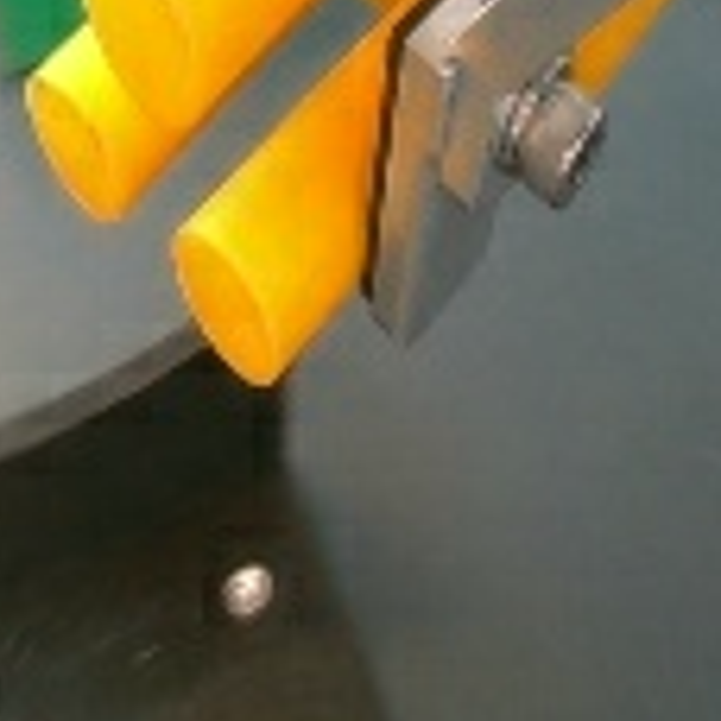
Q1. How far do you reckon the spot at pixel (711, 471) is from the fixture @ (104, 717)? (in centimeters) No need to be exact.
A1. around 17cm

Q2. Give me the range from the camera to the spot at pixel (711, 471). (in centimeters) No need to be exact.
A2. around 29cm

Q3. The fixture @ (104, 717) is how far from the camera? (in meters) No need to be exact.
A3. around 0.24m

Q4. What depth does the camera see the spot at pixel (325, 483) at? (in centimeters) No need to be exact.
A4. around 28cm

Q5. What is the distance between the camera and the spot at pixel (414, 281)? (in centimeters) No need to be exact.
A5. around 13cm

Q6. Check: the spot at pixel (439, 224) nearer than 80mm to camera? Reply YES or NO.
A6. NO

